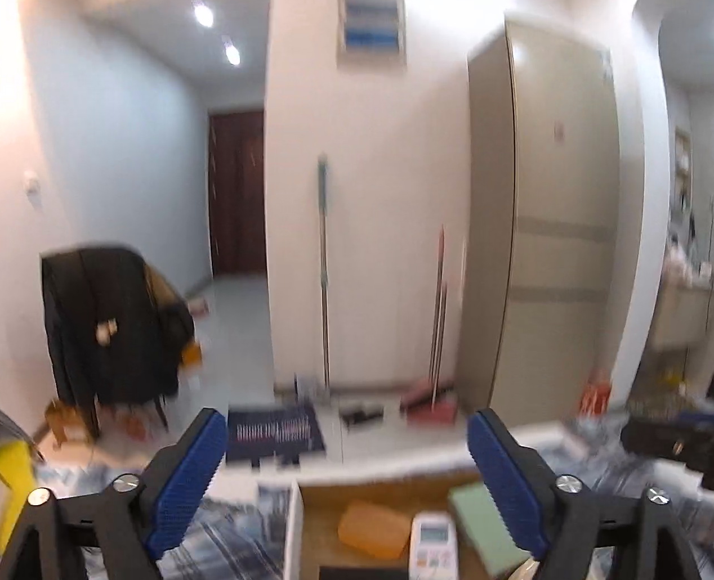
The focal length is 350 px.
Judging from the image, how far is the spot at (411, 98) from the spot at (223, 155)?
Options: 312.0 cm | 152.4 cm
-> 312.0 cm
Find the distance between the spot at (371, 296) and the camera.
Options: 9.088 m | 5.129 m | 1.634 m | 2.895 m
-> 1.634 m
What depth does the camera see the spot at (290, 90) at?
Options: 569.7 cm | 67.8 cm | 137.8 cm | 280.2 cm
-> 137.8 cm
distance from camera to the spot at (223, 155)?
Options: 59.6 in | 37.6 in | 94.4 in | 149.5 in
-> 149.5 in
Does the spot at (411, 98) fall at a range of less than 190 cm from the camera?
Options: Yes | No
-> Yes
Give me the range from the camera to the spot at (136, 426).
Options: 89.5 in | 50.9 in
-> 50.9 in
